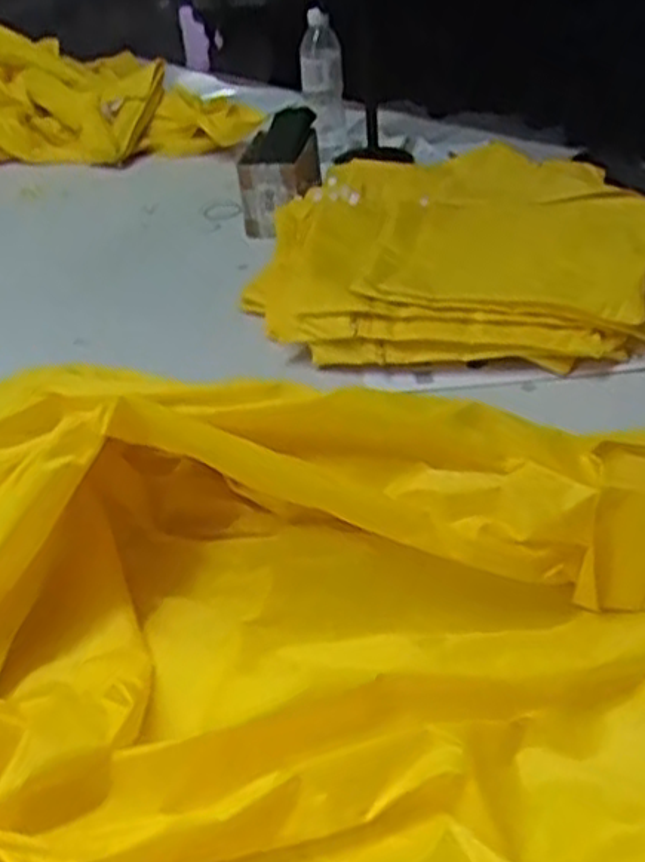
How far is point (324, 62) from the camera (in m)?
1.367
